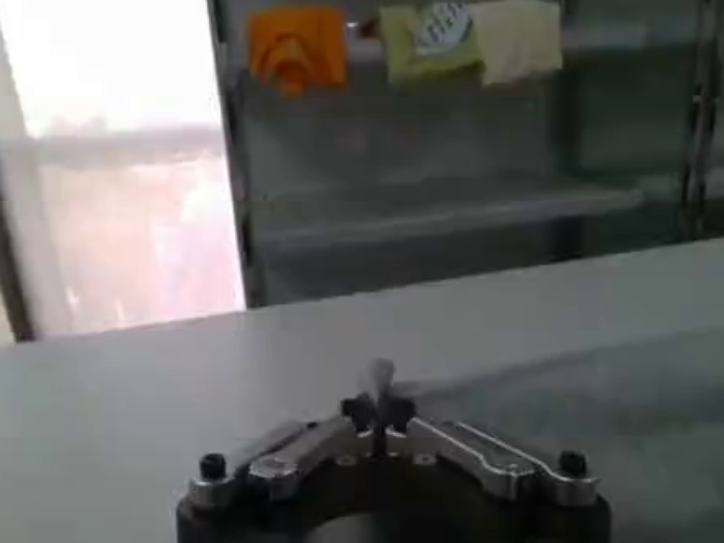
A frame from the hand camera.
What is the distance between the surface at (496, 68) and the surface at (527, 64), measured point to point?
8 centimetres
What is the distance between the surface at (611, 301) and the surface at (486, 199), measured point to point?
77 centimetres
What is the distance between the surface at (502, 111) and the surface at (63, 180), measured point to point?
127 centimetres
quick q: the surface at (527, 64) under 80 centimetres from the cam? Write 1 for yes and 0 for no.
0
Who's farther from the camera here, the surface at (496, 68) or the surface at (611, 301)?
the surface at (496, 68)
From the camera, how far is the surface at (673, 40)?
116 centimetres
